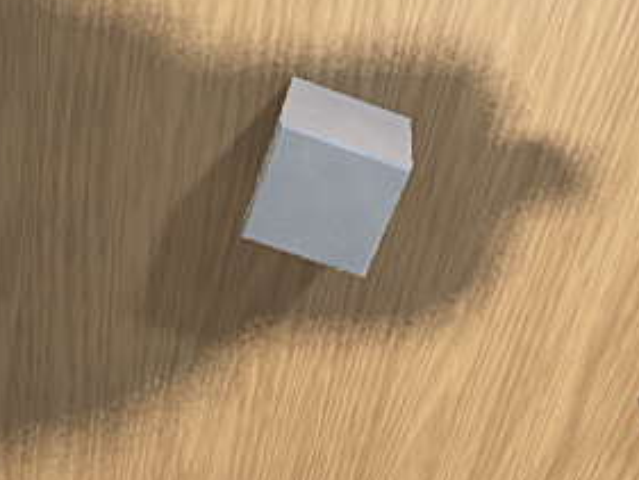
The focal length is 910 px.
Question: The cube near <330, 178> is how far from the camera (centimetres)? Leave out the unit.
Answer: 20.9

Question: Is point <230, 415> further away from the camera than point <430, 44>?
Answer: yes

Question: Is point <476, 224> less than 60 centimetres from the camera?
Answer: yes

